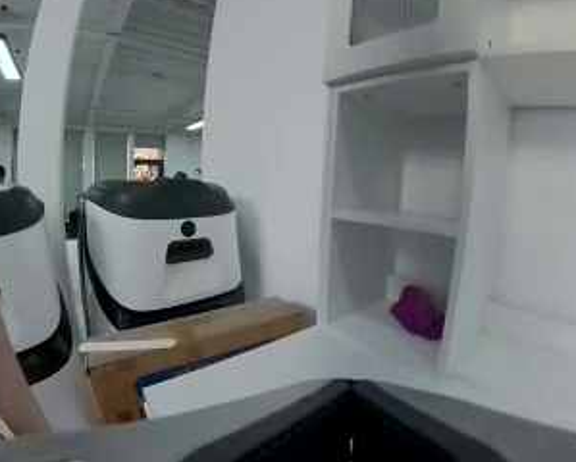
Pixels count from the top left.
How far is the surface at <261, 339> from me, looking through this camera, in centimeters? 83.1 centimeters
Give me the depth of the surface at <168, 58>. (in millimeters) 3200 millimeters
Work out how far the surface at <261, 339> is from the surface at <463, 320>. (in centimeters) 58.7 centimeters
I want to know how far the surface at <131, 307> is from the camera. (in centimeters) 88.3 centimeters
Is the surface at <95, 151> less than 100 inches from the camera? no
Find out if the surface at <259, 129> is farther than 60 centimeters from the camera yes
